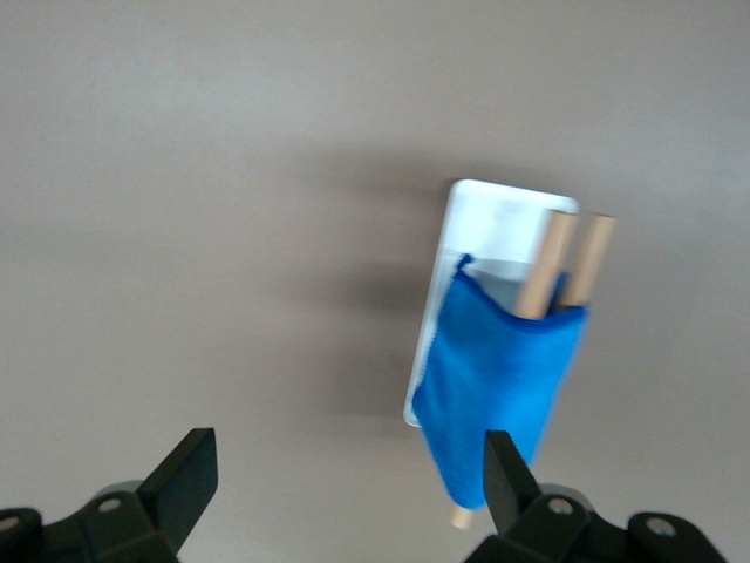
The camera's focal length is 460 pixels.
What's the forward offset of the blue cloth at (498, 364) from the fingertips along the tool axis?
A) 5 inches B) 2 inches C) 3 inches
A)
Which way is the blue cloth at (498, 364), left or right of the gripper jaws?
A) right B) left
A)
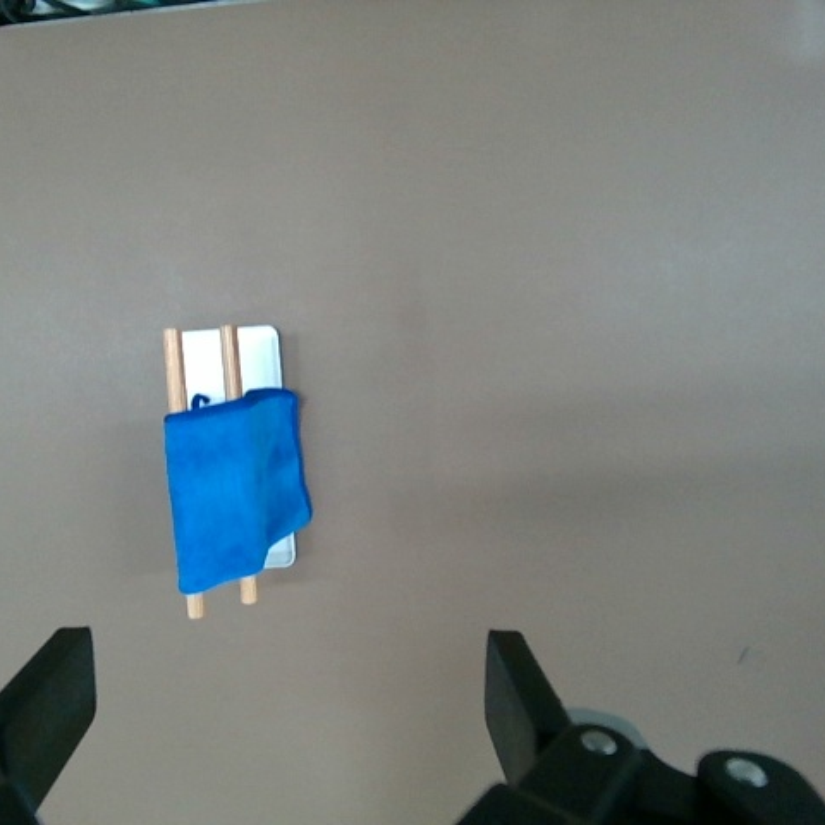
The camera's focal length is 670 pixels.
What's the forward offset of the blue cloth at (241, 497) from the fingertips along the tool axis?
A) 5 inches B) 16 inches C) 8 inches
B)
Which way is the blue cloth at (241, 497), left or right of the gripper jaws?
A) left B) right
A)
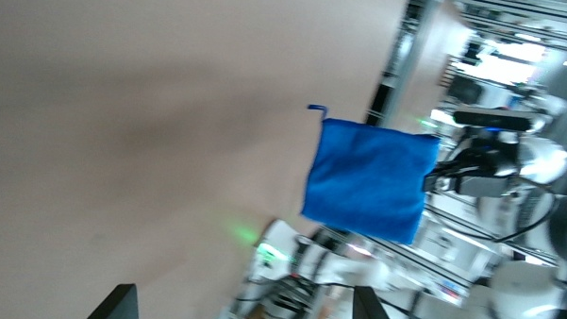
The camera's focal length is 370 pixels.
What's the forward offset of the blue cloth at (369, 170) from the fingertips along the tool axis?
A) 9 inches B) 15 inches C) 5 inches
B)
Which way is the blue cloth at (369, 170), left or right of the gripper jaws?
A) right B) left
A)
